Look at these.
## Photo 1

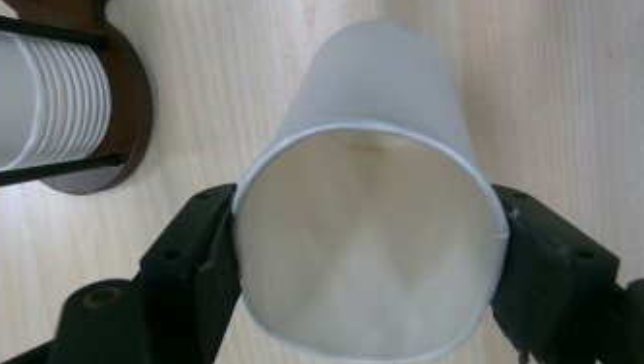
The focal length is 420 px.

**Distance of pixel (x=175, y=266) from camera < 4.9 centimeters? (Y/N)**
N

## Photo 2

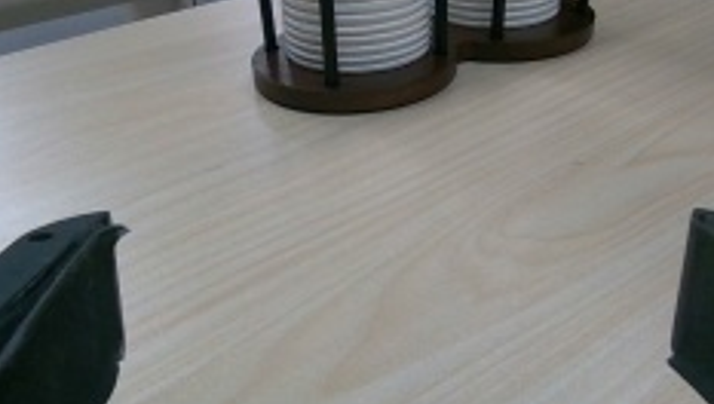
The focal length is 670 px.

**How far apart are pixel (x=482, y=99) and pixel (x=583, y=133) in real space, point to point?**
5.3 centimeters

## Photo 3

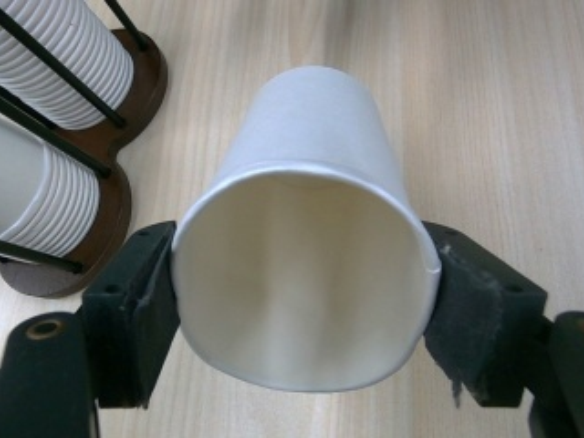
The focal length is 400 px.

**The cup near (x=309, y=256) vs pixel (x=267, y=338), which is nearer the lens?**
Pixel (x=267, y=338)

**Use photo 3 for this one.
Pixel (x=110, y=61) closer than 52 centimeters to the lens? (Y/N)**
Y

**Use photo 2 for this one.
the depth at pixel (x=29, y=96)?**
35.2 centimeters

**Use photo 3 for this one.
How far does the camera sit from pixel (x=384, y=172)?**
7.8 centimeters

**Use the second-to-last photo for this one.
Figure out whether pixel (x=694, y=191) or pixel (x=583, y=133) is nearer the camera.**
Pixel (x=694, y=191)

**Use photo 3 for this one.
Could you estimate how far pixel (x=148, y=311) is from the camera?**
6.9 centimeters

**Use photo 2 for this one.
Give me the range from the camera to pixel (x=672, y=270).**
20.9 centimeters

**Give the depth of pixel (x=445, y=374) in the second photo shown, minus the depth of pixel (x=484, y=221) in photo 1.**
9.3 centimeters

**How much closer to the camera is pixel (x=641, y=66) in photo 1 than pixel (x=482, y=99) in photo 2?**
14.9 centimeters

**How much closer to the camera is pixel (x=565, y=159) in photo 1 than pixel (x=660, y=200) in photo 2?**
5.7 centimeters

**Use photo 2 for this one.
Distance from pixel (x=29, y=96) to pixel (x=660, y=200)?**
31.1 centimeters

